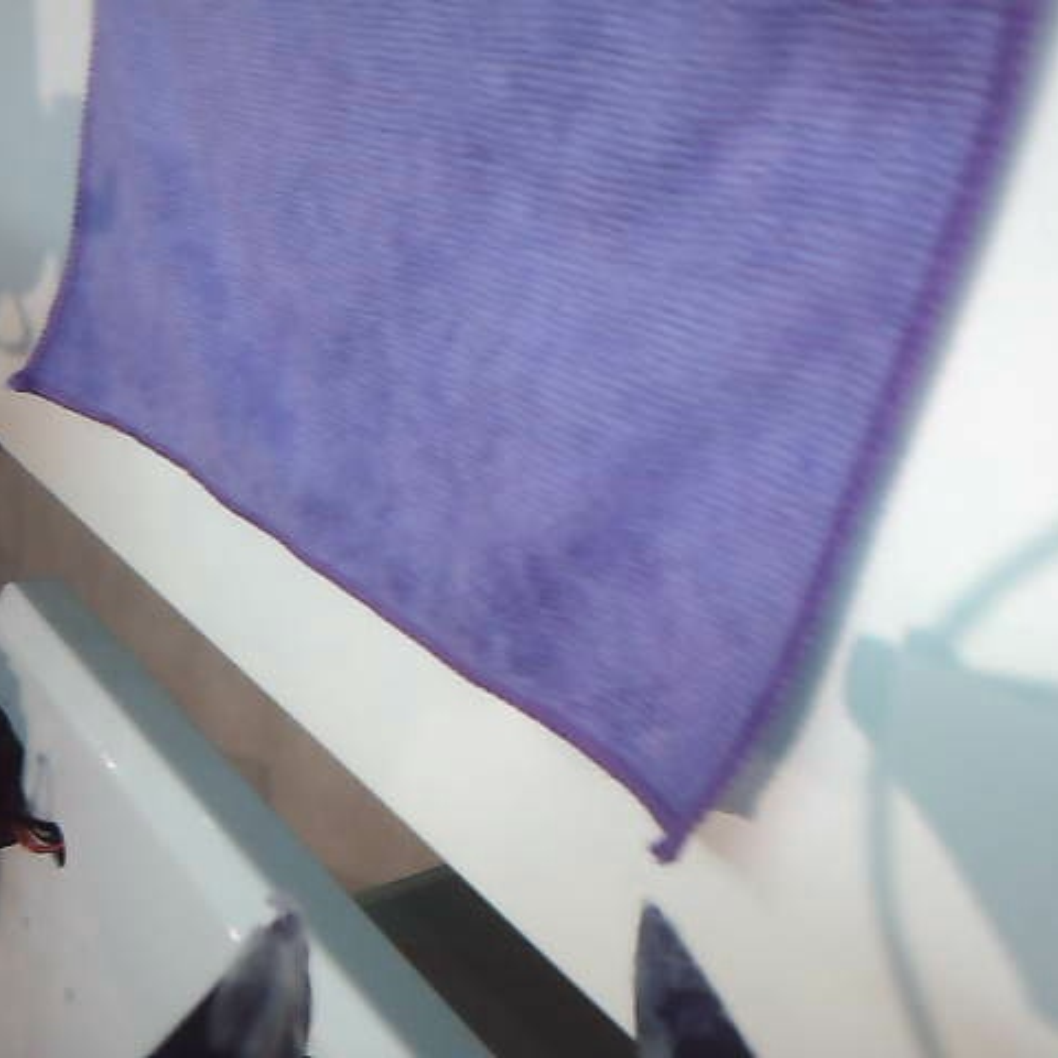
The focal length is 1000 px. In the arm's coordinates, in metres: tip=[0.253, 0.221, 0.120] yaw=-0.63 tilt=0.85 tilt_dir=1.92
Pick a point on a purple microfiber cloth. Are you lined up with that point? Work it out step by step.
Purple microfiber cloth: pixel (536, 307)
Where the gripper would land if it went straight down: (912, 718)
Gap right in the picture: about -0.081 m
Gap up in the picture: about 0.069 m
Picture right, in the arm's axes = (cos(yaw), sin(yaw)) = (cos(-0.63), sin(-0.63)) = (0.808, -0.589)
Picture up, in the arm's axes = (-sin(yaw), cos(yaw)) = (0.589, 0.808)
Move = gap right * picture right + gap up * picture up = -0.081 * (0.808, -0.589) + 0.069 * (0.589, 0.808) = (-0.025, 0.103) m
Target = tip + move = (0.253, 0.221) + (-0.025, 0.103) = (0.228, 0.324) m
Distance to move = sqrt((-0.025)^2 + 0.103^2) = 0.106 m
Lined up (within 0.02 m)? 0.106 >= 0.02, so no
